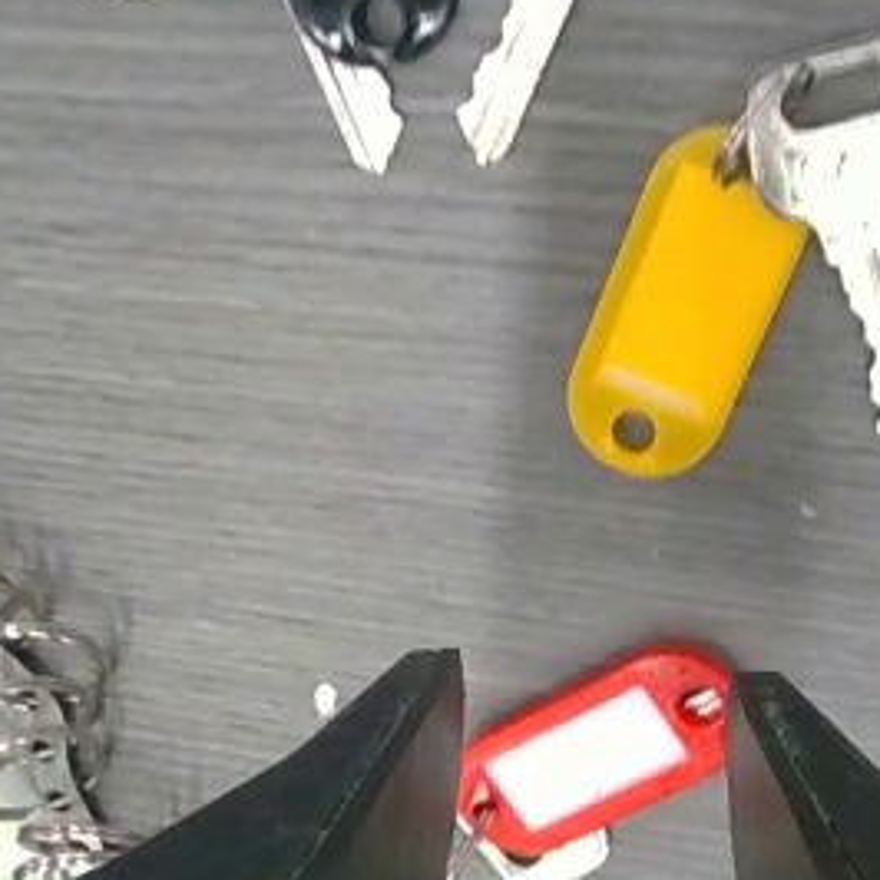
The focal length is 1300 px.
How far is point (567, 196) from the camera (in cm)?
17.2
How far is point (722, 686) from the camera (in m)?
0.187
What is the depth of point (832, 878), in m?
0.084
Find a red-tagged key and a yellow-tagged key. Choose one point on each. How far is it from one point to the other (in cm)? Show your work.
Red-tagged key: pixel (623, 739), depth ≈ 19.1 cm
Yellow-tagged key: pixel (706, 266), depth ≈ 16.8 cm
Difference in the image plane ≈ 6.6 cm
Depth difference = 19.1 - 16.8 = 2.3 cm
Straight-line distance = sqrt(difference in the image plane^2 + depth difference^2) = sqrt(6.6^2 + 2.3^2) = 7.0 cm
